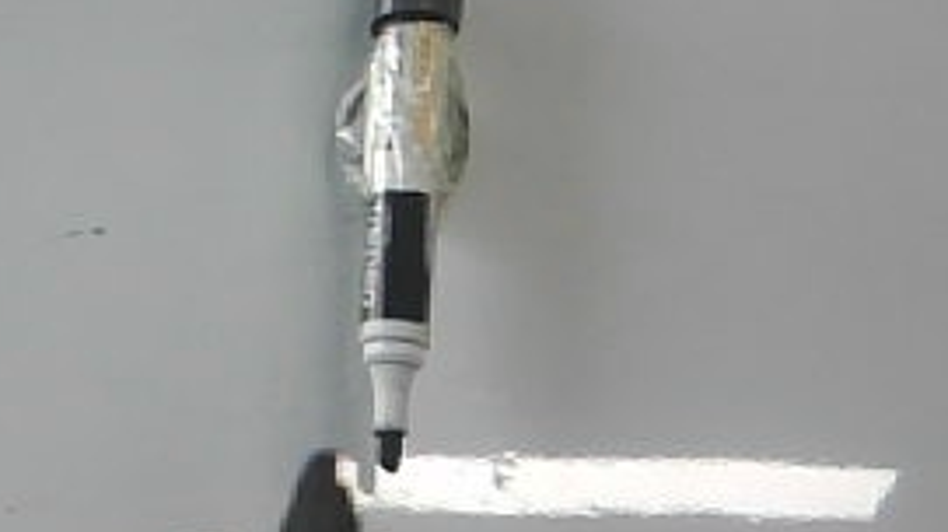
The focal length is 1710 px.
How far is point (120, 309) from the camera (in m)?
0.376
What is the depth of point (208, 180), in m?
0.383
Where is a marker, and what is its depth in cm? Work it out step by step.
Pixel: (407, 106)
Edges: (355, 162), (463, 162)
Apparent size = 463 - 355 = 108 px
True size ≈ 2.4 cm
Distance = focal length × true size / apparent size = 1710 × 2.4 / 108 = 38.0 cm
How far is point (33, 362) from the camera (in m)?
0.373
